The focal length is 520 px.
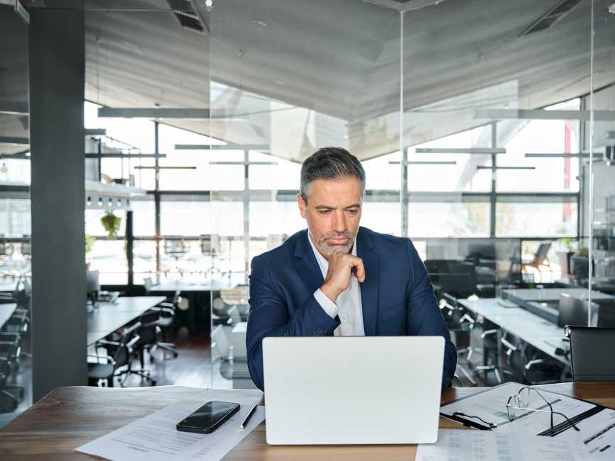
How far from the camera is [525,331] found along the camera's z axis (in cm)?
391

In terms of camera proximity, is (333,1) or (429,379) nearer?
(429,379)

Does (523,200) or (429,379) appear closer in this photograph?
(429,379)

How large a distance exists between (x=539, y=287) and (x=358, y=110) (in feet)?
6.38

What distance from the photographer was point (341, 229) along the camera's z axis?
1.75 m

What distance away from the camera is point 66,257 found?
413cm

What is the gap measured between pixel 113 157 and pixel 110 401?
344 inches

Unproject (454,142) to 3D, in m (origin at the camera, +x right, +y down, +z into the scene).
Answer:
(1.12, -0.67, 3.90)

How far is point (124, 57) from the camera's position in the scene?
7346mm

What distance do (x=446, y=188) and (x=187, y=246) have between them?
6.85 m

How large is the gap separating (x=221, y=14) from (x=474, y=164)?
2.12 metres

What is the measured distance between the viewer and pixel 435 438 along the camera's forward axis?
1.16m

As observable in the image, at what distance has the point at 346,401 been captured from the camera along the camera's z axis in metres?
1.12

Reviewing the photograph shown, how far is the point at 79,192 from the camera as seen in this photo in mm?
4154

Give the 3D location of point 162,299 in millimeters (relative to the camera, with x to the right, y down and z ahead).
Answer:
(-2035, 978, 7414)

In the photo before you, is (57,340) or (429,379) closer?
(429,379)

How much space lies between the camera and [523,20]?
12.5ft

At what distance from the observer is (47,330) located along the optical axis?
411cm

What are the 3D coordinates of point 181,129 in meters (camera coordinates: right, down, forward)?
(-2.35, -1.88, 9.84)

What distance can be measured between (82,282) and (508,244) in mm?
3361

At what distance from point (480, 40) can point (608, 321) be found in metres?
2.34
